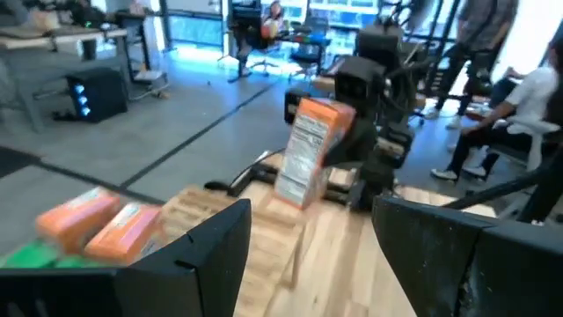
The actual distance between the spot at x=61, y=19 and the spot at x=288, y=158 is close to 3.44m.
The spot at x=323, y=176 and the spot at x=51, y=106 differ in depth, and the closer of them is the spot at x=323, y=176.
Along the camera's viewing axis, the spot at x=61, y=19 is 2.67m out.
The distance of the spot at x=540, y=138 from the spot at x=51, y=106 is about 4.17m.
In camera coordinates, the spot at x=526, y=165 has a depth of 1.86m.
